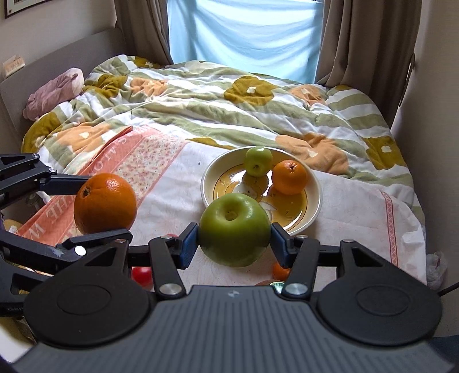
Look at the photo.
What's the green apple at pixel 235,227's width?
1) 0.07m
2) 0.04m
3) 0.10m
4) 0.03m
2
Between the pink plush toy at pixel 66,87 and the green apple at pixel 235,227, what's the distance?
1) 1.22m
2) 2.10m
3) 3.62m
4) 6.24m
1
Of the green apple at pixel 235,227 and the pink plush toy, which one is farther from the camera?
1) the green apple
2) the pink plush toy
2
